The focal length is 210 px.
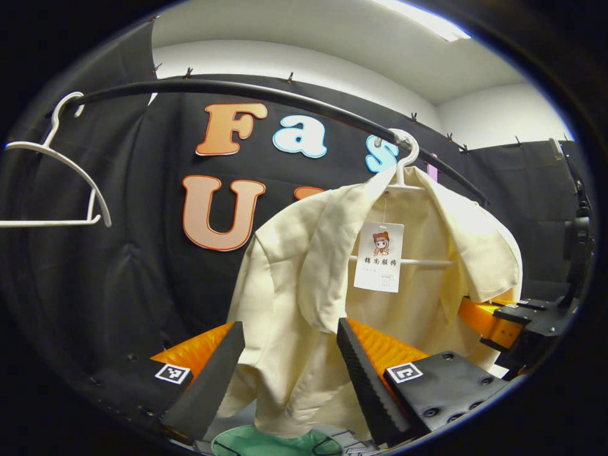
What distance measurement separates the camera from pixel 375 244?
0.824ft

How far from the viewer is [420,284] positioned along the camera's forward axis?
21.9cm

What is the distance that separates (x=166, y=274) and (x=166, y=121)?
867 millimetres

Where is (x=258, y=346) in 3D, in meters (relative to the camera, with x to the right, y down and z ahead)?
(-0.059, 0.179, 0.223)

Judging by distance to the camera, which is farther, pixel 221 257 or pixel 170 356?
pixel 221 257

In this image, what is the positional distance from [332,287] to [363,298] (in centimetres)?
5.6

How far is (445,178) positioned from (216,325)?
1629 mm

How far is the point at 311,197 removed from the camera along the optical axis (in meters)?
0.28

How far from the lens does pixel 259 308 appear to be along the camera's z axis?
0.24 m

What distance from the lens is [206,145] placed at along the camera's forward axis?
73.5 cm

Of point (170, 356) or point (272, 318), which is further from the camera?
point (272, 318)

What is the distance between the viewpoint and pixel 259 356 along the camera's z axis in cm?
21.7

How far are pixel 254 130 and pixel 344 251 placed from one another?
2.711 feet

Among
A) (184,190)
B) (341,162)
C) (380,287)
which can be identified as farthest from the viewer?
(341,162)

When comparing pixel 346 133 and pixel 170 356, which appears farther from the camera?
pixel 346 133

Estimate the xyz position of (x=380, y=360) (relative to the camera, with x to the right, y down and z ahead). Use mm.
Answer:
(41, 76, 77)

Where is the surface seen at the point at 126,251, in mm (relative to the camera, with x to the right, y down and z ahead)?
(-759, 110, 618)

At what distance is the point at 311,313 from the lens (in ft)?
0.75

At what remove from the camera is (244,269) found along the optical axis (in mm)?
291

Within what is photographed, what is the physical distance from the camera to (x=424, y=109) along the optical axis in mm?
1449

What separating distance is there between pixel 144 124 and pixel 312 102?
97.3 centimetres

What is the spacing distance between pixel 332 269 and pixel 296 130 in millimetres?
847

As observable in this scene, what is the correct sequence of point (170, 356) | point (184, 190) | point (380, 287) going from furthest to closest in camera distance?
1. point (184, 190)
2. point (380, 287)
3. point (170, 356)
